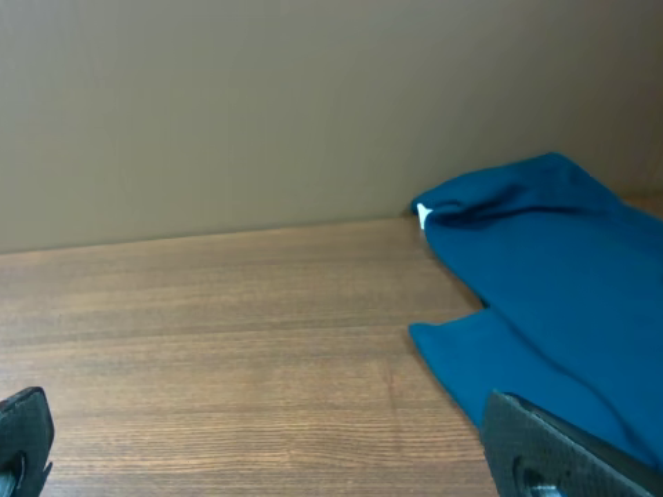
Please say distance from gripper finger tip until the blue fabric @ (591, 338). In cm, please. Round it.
Looks like 35 centimetres.
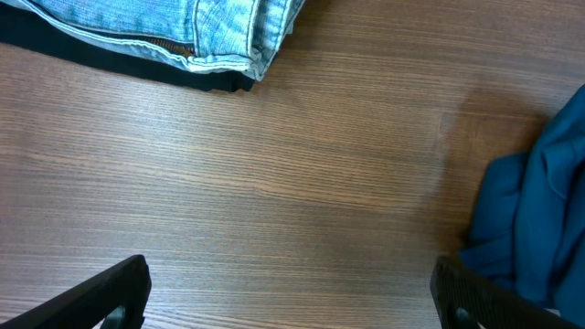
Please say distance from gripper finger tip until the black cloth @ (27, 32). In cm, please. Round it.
Looks like 29 centimetres.
